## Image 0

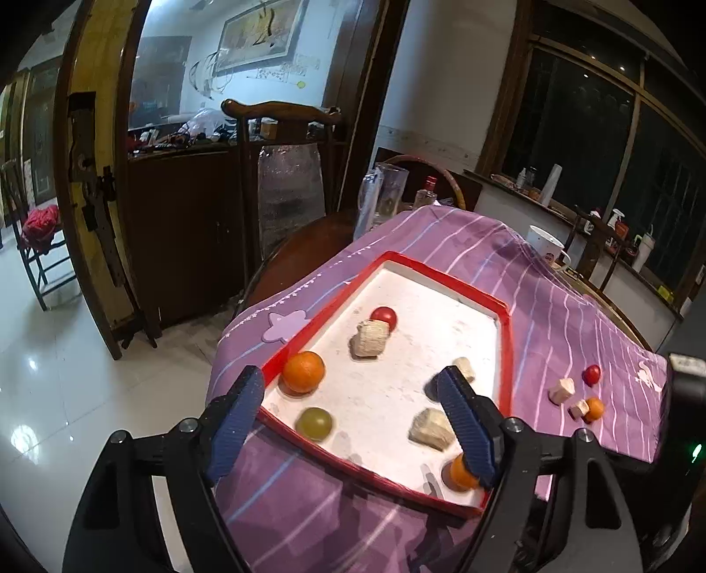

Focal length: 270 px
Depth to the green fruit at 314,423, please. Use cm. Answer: Depth: 17.8 cm.
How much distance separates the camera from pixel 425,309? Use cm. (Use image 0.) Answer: 35.1 cm from the camera.
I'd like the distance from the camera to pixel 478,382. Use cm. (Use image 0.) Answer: 26.3 cm.
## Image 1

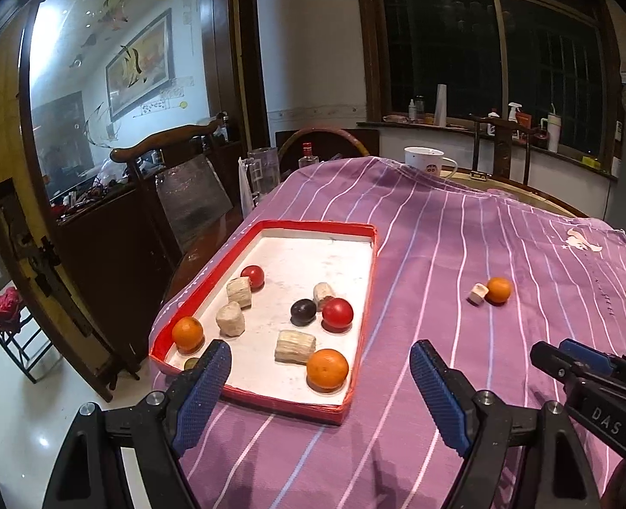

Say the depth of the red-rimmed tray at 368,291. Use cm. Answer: It's about 29.0 cm away.
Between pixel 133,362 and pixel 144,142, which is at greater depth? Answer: I'd go with pixel 133,362.
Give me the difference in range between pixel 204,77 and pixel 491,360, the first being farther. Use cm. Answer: Roughly 116.2 cm farther from the camera.
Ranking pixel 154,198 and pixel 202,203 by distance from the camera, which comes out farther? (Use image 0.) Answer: The farther one is pixel 202,203.
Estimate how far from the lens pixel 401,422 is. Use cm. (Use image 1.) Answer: The camera is 17.7 cm from pixel 401,422.
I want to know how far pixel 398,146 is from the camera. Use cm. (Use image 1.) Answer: Looks like 162.1 cm.
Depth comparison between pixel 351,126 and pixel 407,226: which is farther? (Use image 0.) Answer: That would be pixel 351,126.
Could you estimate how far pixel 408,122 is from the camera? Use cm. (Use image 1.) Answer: 150.5 cm from the camera.
